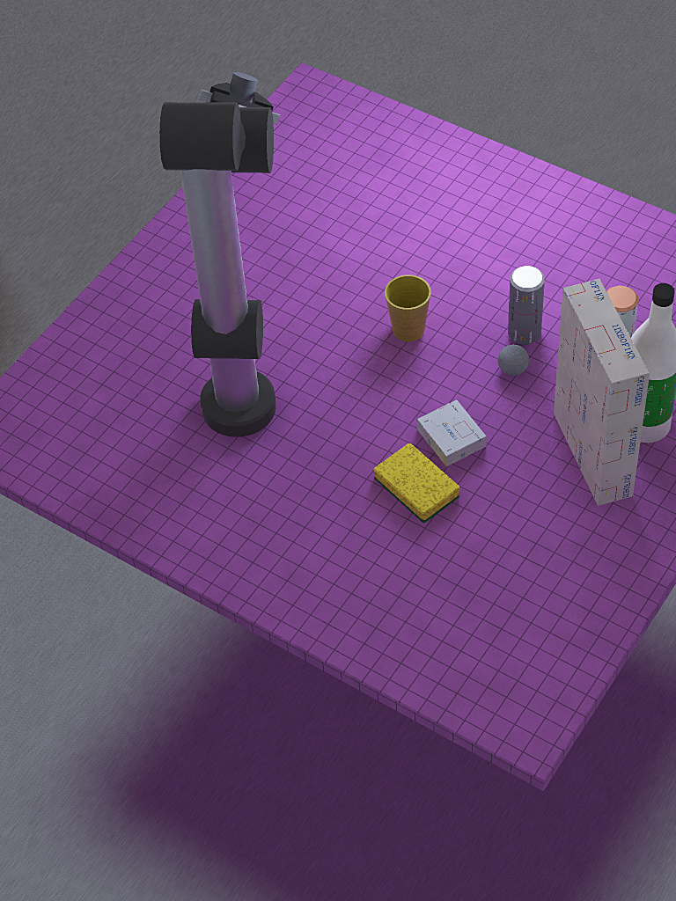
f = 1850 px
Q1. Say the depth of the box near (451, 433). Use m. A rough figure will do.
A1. 2.8 meters

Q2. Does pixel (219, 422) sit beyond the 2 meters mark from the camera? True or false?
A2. True

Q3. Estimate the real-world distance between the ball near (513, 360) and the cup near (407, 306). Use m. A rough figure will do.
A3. 0.2 meters

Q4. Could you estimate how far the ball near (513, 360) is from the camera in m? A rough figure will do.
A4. 2.9 meters

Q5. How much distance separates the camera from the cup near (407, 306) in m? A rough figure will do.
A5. 3.0 meters

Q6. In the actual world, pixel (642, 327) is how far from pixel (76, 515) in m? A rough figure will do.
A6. 0.9 meters

